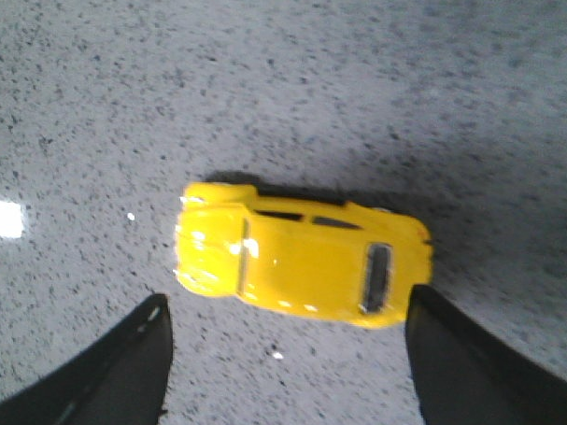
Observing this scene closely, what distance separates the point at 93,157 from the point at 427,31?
16.0 centimetres

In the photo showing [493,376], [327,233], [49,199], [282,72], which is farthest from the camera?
[49,199]

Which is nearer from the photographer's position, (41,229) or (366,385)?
(366,385)

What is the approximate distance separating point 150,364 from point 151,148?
0.446 feet

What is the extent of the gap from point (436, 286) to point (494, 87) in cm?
8.3

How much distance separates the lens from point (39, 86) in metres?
0.223

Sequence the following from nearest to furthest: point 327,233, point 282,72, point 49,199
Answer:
point 327,233
point 282,72
point 49,199

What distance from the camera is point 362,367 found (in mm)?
204

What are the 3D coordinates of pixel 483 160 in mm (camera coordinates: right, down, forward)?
(80, -21, 183)

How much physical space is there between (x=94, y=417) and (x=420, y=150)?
0.507ft

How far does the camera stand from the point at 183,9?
204 mm

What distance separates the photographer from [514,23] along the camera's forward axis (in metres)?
0.176

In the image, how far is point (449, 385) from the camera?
0.091 meters

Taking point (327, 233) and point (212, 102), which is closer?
point (327, 233)

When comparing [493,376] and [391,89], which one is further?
[391,89]

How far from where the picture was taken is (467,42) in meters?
0.180

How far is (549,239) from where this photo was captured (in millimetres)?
181

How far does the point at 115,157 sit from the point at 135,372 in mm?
149

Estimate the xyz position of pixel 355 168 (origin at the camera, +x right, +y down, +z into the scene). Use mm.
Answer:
(31, -19, 195)

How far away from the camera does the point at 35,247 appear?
0.765 feet

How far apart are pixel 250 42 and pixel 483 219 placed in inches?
4.83

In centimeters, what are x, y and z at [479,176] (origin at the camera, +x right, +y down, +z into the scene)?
(7.9, -1.5, 18.4)

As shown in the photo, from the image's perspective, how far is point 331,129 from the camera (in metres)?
0.195
